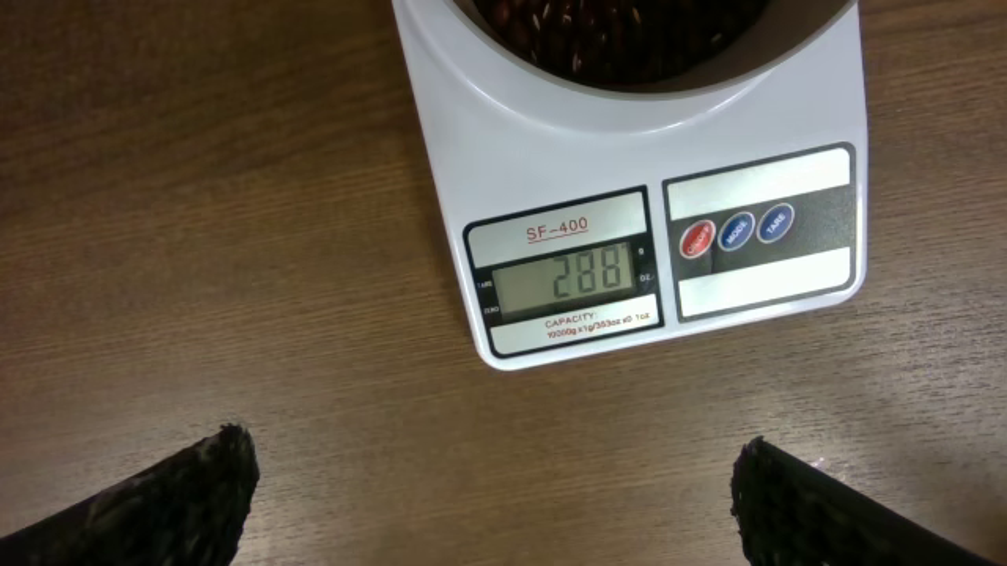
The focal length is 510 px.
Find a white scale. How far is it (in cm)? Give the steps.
Position in the image: (655, 213)
Edges: (436, 184), (866, 184)
Size in pixels = 866 - 436 = 430 px
Physical size ≈ 15.5 cm
Depth = focal length * physical size / size in pixels = 510 * 15.5 / 430 = 18.4 cm
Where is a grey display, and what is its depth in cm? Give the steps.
Position in the image: (592, 272)
Edges: (498, 293), (631, 264)
Size in pixels = sqrt((631 - 498)^2 + (293 - 264)^2) = 136 px
Physical size ≈ 5.2 cm
Depth = focal length * physical size / size in pixels = 510 * 5.2 / 136 = 19.5 cm
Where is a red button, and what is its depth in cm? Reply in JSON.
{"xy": [697, 238], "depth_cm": 18.9}
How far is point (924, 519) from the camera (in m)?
0.228
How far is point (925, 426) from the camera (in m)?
0.220
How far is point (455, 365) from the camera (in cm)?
22.0
